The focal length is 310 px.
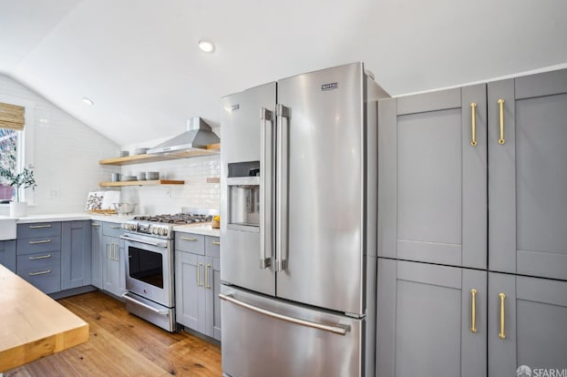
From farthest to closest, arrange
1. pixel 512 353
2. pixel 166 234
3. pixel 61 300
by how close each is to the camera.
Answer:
pixel 61 300 → pixel 166 234 → pixel 512 353

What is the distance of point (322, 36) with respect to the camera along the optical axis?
2.06m

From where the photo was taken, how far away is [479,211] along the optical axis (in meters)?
1.38

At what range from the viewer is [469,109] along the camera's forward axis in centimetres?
141

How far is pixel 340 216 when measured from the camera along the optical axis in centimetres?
154

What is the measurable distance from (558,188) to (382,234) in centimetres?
75

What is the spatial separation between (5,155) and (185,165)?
2384mm

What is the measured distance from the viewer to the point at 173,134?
3.96m

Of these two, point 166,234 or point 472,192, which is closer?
point 472,192

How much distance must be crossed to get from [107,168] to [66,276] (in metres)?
1.76

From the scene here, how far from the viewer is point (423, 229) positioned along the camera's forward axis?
5.01ft

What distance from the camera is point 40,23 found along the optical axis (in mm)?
2885

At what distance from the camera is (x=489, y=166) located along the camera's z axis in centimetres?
137

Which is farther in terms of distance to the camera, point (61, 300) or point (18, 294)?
point (61, 300)

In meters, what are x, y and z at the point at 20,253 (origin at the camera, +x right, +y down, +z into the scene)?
(-2.91, 0.72, 3.42)

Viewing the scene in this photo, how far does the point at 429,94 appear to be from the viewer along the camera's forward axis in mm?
1517

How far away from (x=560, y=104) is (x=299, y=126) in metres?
1.14

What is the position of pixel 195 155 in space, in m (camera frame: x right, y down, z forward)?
(-1.04, -0.39, 3.64)

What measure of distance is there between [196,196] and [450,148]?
296 cm

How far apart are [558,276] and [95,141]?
535cm

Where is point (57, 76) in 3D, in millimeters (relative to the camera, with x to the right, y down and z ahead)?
(-2670, -1333, 3649)

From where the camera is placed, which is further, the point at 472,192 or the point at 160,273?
the point at 160,273

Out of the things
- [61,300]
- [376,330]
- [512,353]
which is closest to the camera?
[512,353]
